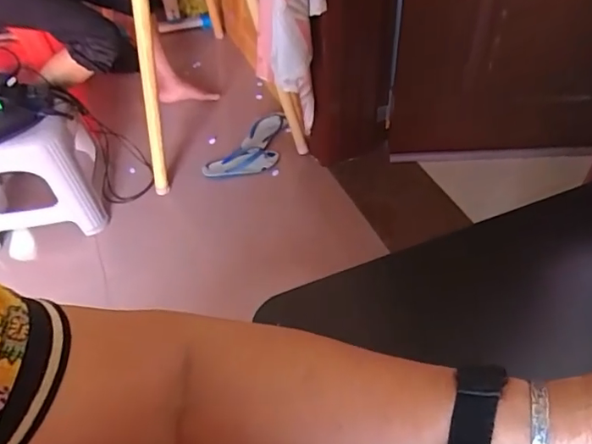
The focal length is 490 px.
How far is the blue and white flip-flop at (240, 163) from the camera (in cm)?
160.7
